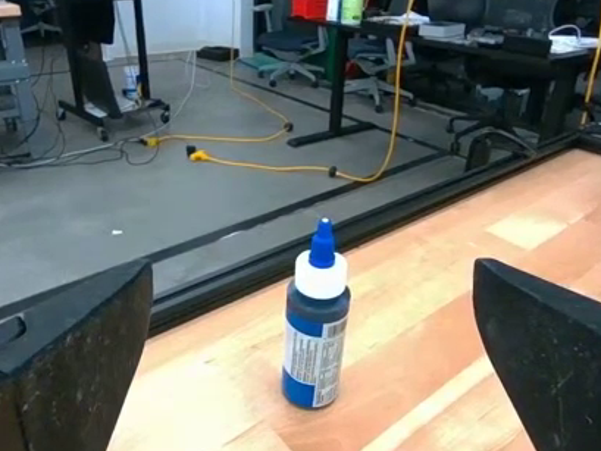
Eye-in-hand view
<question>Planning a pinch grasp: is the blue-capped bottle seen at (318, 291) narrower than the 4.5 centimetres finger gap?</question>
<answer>Yes.</answer>
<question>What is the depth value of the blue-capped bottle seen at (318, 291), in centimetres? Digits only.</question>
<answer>24.4</answer>
